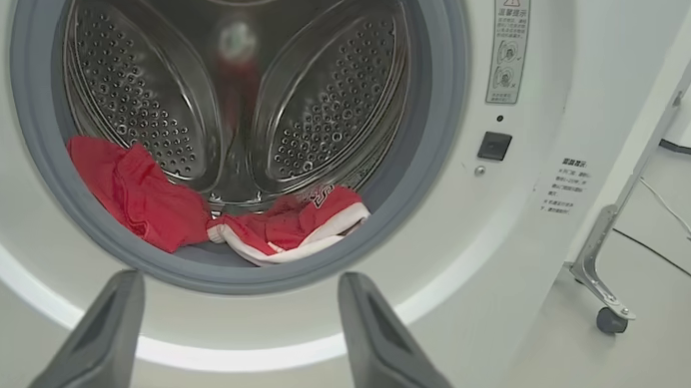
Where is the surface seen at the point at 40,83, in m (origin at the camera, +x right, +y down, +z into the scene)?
(-0.219, -0.082, 0.326)

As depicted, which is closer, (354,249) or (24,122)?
(24,122)

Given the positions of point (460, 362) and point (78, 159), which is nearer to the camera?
point (78, 159)

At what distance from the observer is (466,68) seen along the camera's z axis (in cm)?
38.4

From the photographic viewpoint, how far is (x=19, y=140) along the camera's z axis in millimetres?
337

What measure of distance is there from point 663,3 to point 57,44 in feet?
1.377

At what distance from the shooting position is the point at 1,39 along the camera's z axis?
30.6cm

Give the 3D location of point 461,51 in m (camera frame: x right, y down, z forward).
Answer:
(0.080, -0.100, 0.374)

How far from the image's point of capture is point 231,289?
1.400 feet

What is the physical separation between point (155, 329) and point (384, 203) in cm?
23.6

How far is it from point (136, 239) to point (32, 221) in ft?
0.279

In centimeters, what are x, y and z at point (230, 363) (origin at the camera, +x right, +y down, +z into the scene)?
(-10.6, 16.1, 43.8)

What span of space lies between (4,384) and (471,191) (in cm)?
45.7

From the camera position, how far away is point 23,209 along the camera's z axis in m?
0.353

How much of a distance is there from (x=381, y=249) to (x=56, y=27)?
1.020 ft

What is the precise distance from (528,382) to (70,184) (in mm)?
914

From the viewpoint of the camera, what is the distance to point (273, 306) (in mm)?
438

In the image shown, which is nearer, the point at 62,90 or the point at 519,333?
the point at 62,90

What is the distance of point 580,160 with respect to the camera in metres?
0.415

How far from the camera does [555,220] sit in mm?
437

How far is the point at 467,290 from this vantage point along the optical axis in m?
0.456
